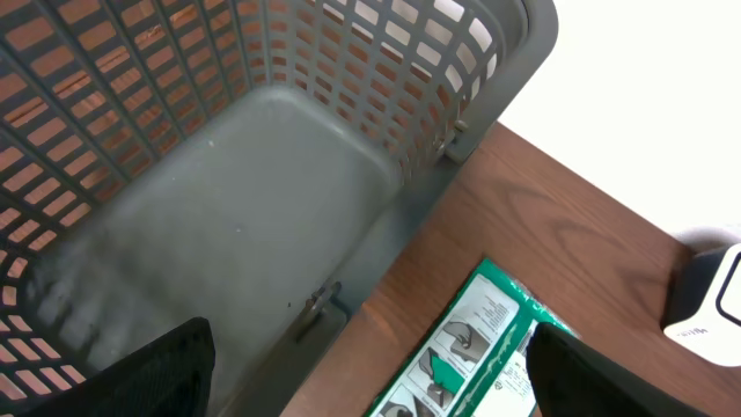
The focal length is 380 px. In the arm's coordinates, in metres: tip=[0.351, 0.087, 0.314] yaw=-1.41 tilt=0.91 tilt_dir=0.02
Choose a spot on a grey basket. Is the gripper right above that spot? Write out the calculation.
Grey basket: pixel (309, 100)
Where the gripper would land: (313, 376)
Offset right in the image ≈ -0.032 m
Offset up in the image ≈ 0.332 m
Image right, in the arm's axes = (cos(yaw), sin(yaw)) = (cos(-1.41), sin(-1.41)) = (0.160, -0.987)
Image up, in the arm's axes = (-sin(yaw), cos(yaw)) = (0.987, 0.160)
Move = offset right × image right + offset up × image up = -0.032 × (0.160, -0.987) + 0.332 × (0.987, 0.160) = (0.323, 0.085) m
New position = tip + move = (0.351, 0.087) + (0.323, 0.085) = (0.674, 0.172) m
Distance to move = √(0.323² + 0.085²) = 0.334 m
Lined up (within 0.02 m)? 0.334 ≥ 0.02, so no
